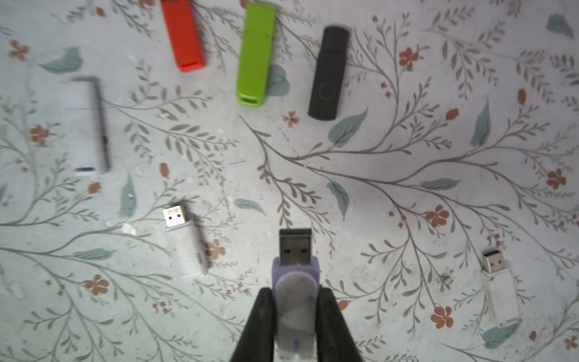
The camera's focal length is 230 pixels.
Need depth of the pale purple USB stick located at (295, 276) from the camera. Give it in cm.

Approx. 8.7 centimetres

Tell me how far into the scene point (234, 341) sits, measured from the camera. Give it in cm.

Approx. 18.0 centimetres

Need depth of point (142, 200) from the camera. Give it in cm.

Approx. 16.3 centimetres

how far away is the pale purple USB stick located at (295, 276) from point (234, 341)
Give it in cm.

Approx. 13.2 centimetres

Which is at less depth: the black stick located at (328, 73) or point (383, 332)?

The black stick located at (328, 73)

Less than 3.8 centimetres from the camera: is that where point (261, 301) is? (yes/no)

No

